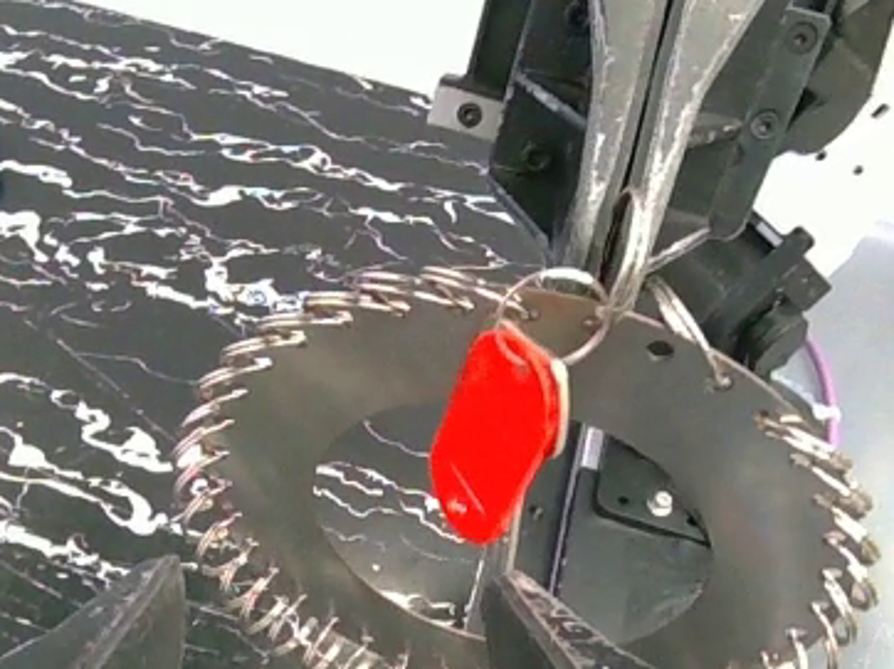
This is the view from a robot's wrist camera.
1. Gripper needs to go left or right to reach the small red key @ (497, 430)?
right
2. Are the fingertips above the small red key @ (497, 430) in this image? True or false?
False.
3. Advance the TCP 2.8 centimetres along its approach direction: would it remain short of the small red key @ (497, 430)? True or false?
False.
